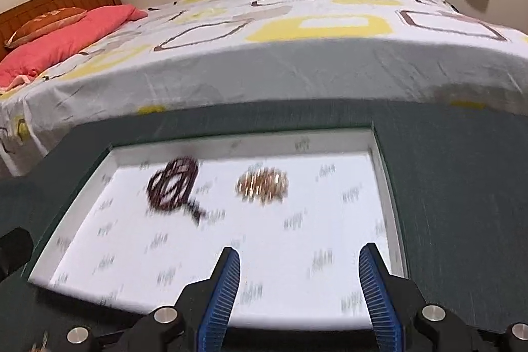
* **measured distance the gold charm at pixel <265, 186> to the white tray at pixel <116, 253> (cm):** 16
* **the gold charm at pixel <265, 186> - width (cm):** 5
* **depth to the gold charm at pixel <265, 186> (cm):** 29
